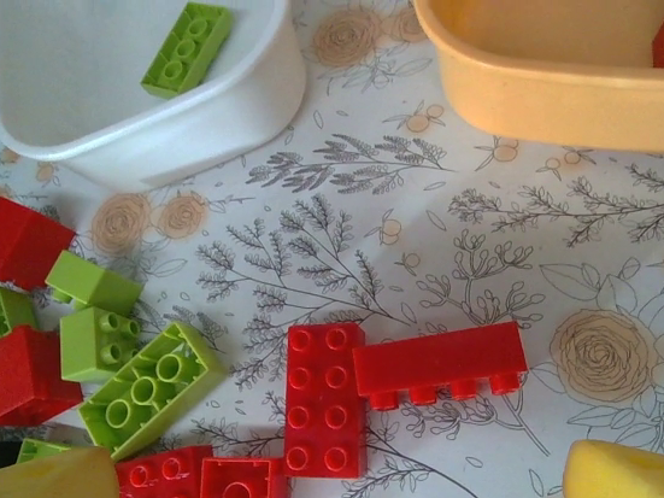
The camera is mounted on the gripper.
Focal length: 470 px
To centre the white tub located at column 70, row 60 by extending the frame, which side should I extend, right or left?
1. right
2. left

2

If you ran np.flipud on the photo, which side would the white tub located at column 70, row 60 appear on, left or right?
1. left
2. right

1

Does moving the orange tub located at column 552, row 71 to the image centre require decreasing its x-coordinate?
1. no
2. yes

2

